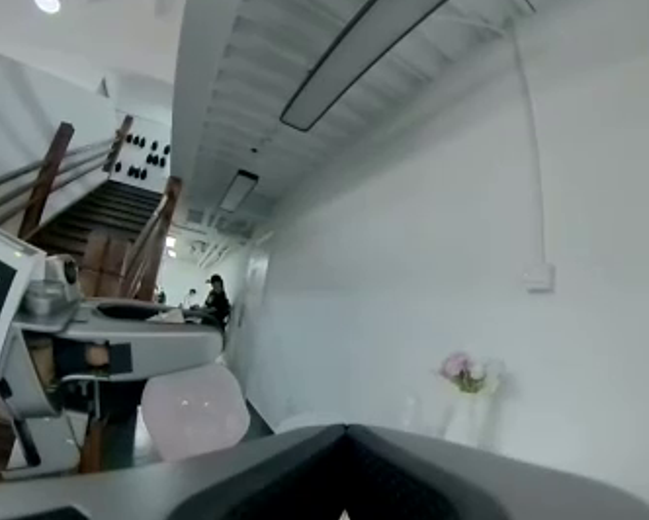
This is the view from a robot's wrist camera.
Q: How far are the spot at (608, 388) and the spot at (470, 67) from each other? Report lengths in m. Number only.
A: 1.60
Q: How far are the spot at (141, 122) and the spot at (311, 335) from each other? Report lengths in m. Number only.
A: 5.61
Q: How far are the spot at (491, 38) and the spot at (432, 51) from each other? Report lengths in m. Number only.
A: 0.34
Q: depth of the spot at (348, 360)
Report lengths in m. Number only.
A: 1.66
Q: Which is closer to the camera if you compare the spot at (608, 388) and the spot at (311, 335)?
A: spot at (608, 388)
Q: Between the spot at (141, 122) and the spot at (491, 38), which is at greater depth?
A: spot at (141, 122)
